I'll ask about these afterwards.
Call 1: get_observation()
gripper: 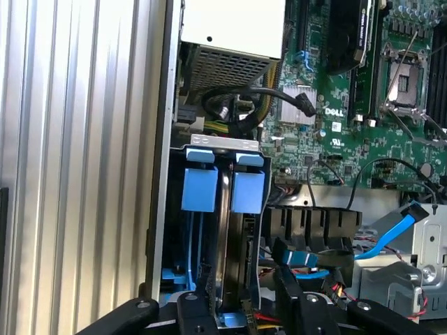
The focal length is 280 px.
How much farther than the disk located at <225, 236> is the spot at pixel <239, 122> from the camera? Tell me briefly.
Just about 6.5 cm.
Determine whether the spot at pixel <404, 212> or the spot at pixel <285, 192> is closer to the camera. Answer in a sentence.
The spot at pixel <404, 212> is closest.
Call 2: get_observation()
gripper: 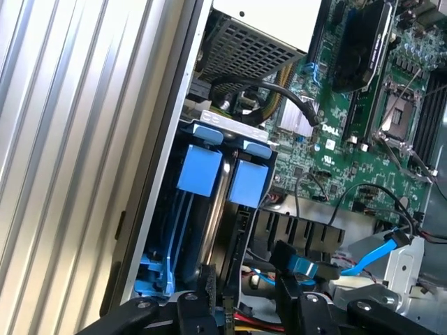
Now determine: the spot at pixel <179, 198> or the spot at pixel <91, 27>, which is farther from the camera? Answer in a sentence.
The spot at pixel <91, 27> is more distant.
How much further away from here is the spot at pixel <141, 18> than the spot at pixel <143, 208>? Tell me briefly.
Around 15.7 cm, I think.
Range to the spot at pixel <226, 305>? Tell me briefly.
Somewhere near 15.2 cm.
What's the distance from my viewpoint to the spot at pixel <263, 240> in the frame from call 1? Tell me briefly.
Looks like 24.8 cm.
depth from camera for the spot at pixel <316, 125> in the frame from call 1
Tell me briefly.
Approximately 33.9 cm.
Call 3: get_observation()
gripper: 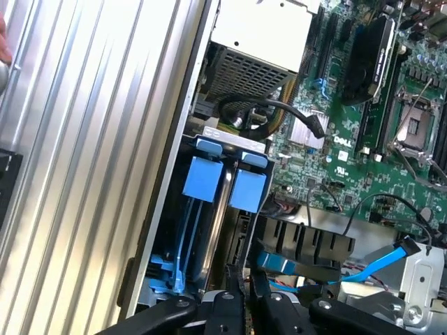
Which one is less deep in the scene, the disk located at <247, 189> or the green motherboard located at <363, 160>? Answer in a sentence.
It looks like the disk is nearer.
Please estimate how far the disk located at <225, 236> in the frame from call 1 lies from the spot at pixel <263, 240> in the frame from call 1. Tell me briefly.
Best guess: 7.7 cm.
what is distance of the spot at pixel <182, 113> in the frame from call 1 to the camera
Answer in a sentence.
The depth is 18.1 cm.
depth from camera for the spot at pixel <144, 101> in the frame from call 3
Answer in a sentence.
I'd estimate 32.9 cm.
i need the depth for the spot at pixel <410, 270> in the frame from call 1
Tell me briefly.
21.7 cm from the camera.
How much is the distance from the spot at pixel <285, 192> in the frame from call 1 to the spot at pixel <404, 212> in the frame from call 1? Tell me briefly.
Roughly 12.0 cm in a straight line.
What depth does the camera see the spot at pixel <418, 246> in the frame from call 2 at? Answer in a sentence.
It's roughly 29.8 cm from the lens.
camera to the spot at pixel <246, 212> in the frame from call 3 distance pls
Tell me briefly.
Roughly 19.4 cm from the viewpoint.
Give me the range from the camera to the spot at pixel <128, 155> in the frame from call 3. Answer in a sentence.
It's roughly 32.5 cm from the lens.
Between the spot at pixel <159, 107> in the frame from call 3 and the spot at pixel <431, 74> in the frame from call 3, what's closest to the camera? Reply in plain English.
Looks like the spot at pixel <159, 107> in the frame from call 3.
